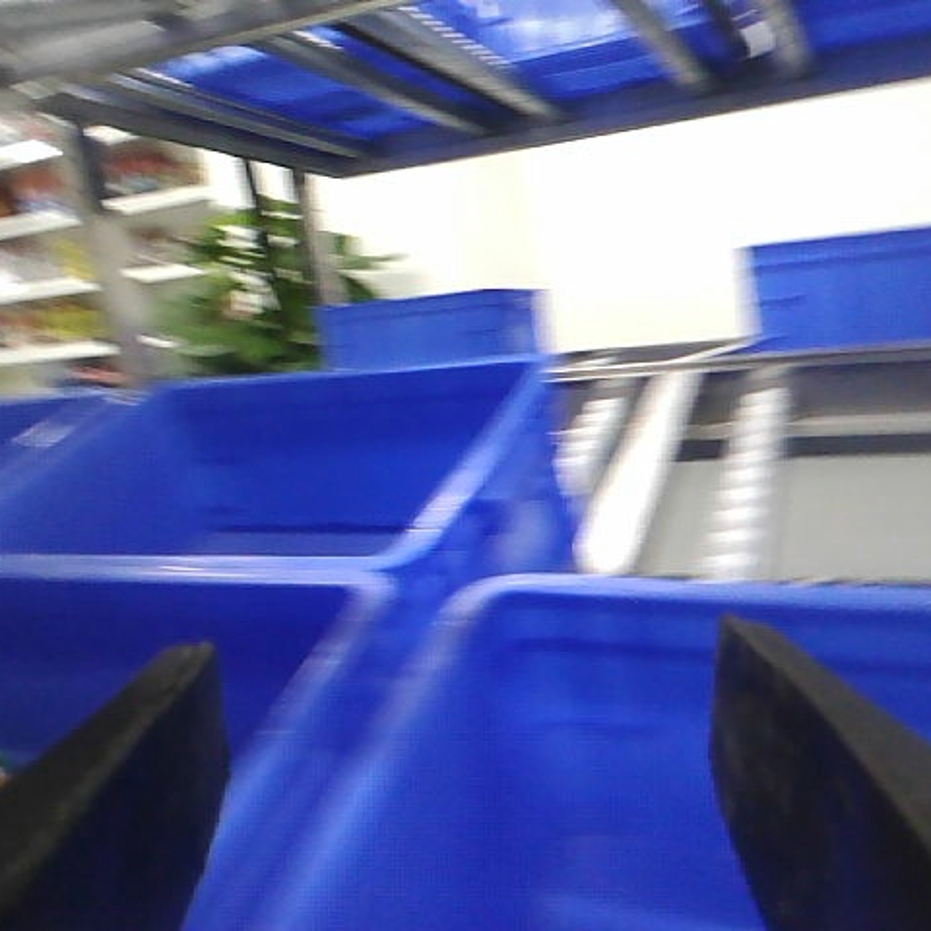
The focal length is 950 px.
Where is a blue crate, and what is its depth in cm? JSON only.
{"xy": [472, 324], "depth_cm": 199.9}
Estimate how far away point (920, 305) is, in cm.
132.6
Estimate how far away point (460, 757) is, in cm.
42.7
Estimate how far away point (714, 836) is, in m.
0.484
